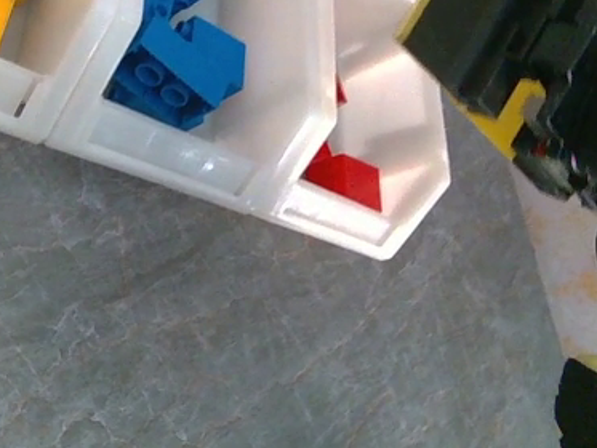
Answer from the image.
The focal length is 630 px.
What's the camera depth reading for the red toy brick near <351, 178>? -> ~40.1 cm.
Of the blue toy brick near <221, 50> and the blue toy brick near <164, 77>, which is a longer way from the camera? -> The blue toy brick near <221, 50>.
